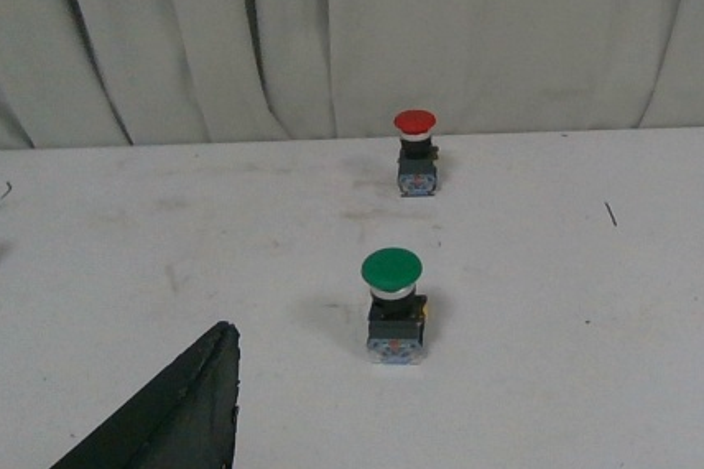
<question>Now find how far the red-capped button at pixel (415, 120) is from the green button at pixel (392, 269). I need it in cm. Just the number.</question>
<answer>20.5</answer>
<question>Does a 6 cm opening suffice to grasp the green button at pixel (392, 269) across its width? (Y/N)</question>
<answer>Y.</answer>
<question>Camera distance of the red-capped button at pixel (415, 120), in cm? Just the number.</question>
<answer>59.0</answer>
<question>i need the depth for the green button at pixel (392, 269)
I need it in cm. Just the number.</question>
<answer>41.7</answer>
